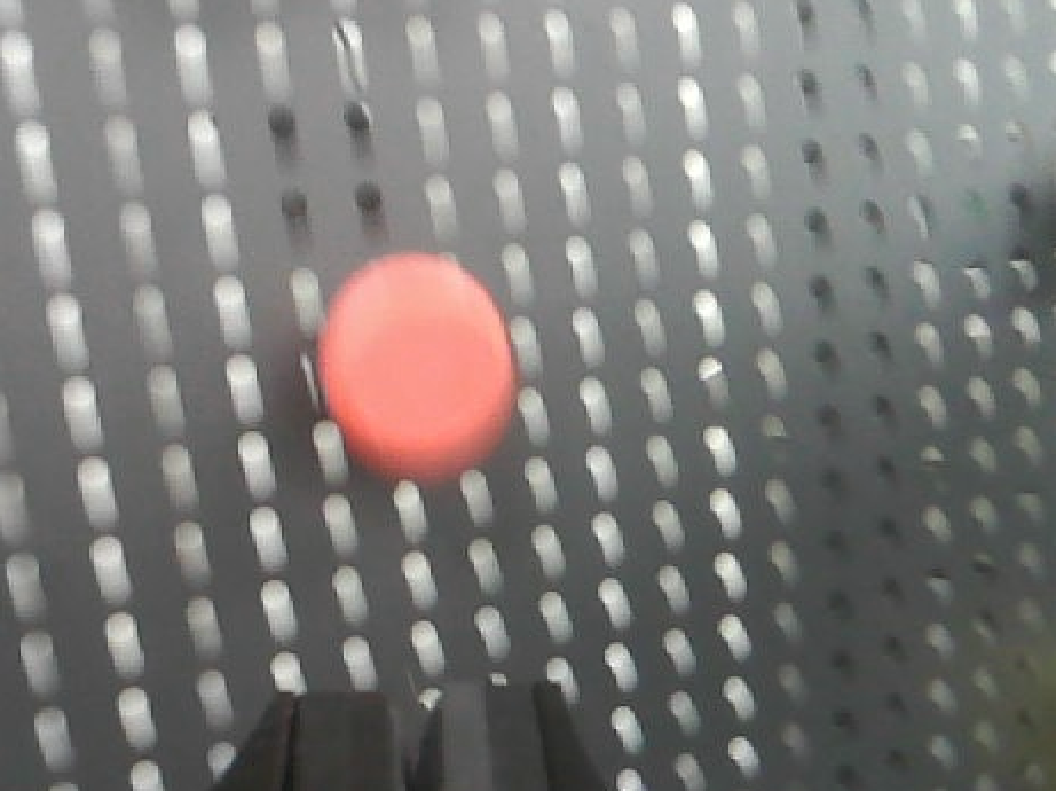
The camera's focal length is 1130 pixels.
Tell me how wide the red button is. Give it in cm.
3.7 cm

What's the z-distance of the pegboard from the camera (cm)?
28.4 cm

